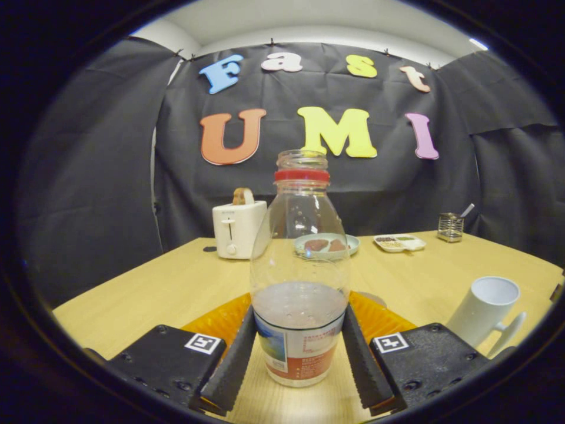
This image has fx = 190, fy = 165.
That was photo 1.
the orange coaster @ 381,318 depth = 8.5 cm
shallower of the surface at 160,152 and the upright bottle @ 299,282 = The upright bottle @ 299,282
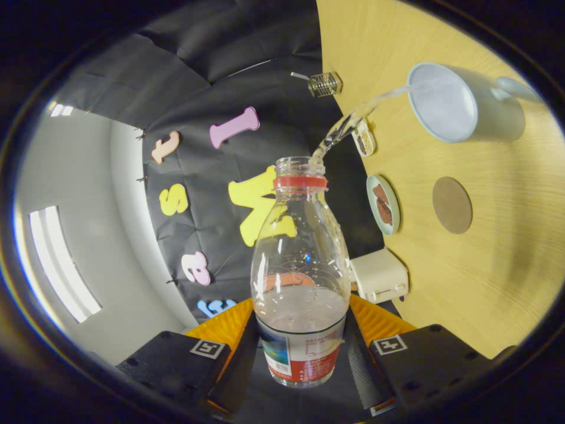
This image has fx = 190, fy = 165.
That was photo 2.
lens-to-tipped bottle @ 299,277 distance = 9.0 cm
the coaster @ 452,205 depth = 19.7 cm
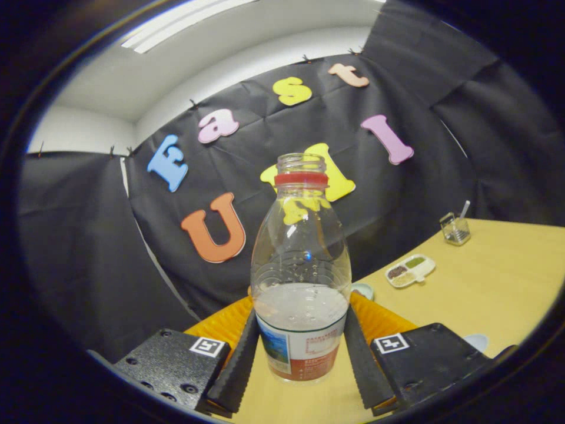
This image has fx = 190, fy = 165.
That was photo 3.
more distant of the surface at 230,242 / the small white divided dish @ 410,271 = The surface at 230,242
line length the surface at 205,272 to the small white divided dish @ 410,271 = 86.9 cm
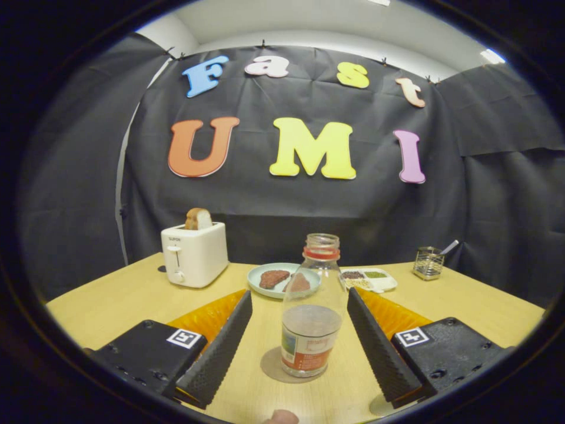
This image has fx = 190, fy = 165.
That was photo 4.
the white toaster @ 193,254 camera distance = 41.0 cm
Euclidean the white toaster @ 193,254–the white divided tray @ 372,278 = 48.6 cm
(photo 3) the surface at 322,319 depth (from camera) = 8.2 cm
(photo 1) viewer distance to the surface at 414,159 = 72.9 cm
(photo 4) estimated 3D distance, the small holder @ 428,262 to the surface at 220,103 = 109.3 cm
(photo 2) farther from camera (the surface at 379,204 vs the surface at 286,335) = The surface at 379,204
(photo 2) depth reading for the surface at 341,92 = 54.0 cm
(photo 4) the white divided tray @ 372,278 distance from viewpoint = 48.3 cm
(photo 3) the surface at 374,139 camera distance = 77.3 cm
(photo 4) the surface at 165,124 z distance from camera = 69.8 cm
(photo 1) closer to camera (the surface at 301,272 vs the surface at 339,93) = The surface at 301,272
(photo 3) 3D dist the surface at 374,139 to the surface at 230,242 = 85.6 cm
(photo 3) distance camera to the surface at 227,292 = 82.1 cm
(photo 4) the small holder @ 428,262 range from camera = 46.3 cm
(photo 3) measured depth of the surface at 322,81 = 84.4 cm
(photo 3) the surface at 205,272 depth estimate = 84.1 cm
